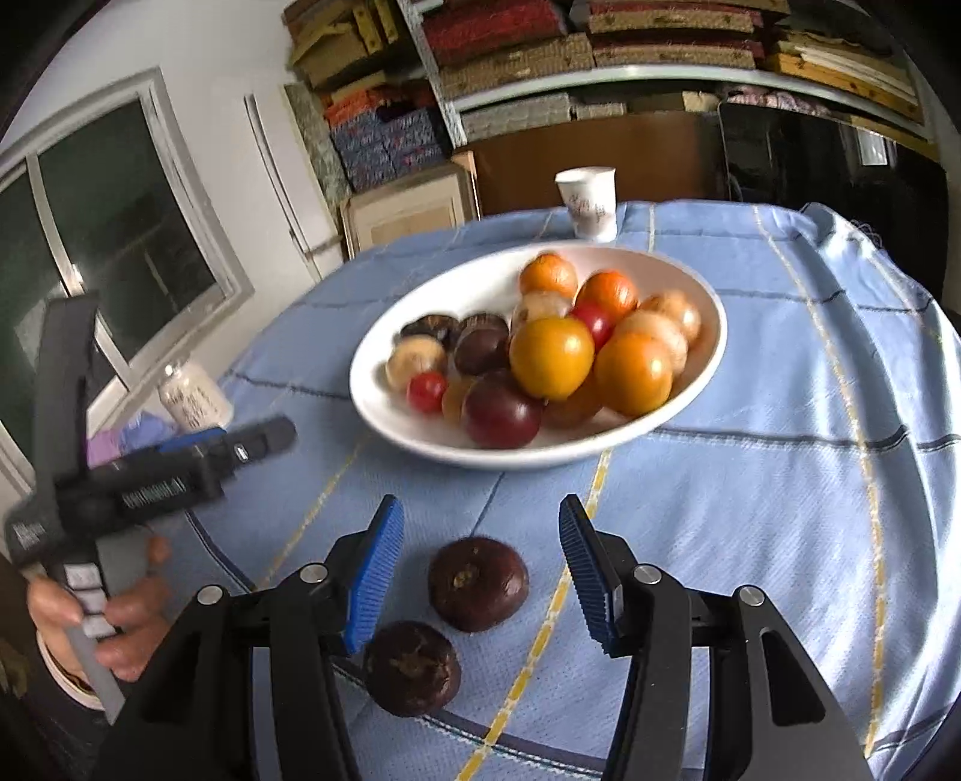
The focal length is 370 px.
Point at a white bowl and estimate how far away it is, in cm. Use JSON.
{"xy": [485, 283], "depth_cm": 33.4}
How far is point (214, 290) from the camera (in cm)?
110.2
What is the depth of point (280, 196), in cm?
117.6
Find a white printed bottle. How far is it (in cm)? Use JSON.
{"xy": [191, 397], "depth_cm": 29.1}
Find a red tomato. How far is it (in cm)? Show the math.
Location: (425, 388)
Endpoints: (421, 412), (431, 371)
Size in pixels = √((431 - 421)² + (412 - 371)²) = 42 px
Actual size ≈ 2.5 cm
Depth = focal length · actual size / size in pixels = 370 · 2.5 / 42 = 22.0 cm
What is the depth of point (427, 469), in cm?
21.3
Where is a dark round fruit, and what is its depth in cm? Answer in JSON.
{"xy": [478, 584], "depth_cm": 13.4}
